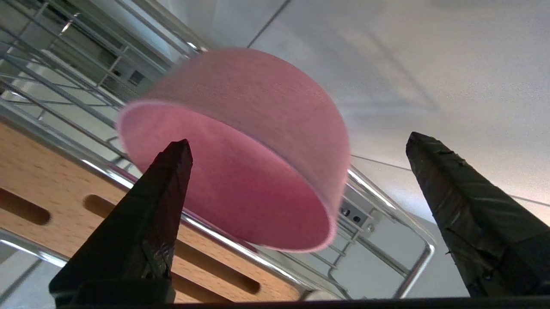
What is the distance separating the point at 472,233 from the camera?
8.0 centimetres

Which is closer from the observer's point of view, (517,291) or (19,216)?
(517,291)

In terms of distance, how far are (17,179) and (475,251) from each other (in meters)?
0.197

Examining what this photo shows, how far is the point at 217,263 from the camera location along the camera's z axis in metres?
0.174

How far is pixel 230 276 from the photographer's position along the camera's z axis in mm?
176

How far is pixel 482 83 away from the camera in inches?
7.22

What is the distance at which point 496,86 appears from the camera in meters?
0.177

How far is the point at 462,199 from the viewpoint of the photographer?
0.085 m

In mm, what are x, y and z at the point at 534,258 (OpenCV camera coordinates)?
(60, 23, 64)

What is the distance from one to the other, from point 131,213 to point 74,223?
9.6 centimetres

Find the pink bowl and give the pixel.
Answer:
[240, 145]

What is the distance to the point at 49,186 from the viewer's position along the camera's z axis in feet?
0.472

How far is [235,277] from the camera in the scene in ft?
0.579

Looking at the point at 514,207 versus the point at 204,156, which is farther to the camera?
the point at 204,156

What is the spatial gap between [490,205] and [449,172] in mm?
17

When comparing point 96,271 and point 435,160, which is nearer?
point 96,271

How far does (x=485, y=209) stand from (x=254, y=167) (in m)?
0.141

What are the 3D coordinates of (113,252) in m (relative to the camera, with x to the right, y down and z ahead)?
(-0.039, 0.023, 0.067)
